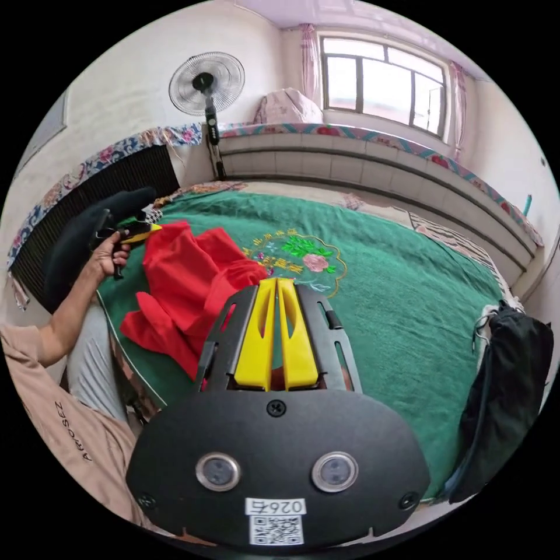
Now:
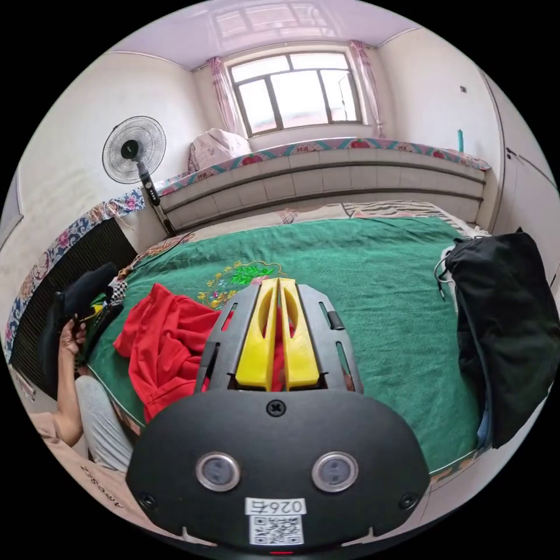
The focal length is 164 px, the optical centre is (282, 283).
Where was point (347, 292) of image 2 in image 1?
[401, 308]
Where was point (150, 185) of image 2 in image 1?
[213, 122]
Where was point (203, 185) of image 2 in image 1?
[269, 139]
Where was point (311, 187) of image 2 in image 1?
[378, 182]
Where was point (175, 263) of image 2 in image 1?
[220, 209]
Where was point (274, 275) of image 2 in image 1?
[331, 259]
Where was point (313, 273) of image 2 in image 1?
[373, 273]
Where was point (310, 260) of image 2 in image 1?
[371, 258]
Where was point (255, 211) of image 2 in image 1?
[314, 183]
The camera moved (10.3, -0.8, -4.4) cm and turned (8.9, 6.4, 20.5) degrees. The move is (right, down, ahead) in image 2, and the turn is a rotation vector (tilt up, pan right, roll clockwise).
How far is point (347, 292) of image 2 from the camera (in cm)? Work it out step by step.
Match in image 1: (401, 308)
Lens distortion: too large to triangulate
Estimated depth ≈ 43.1 cm
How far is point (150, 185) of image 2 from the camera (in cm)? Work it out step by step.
Match in image 1: (213, 122)
Lens distortion: too large to triangulate
Estimated depth ≈ 99.9 cm
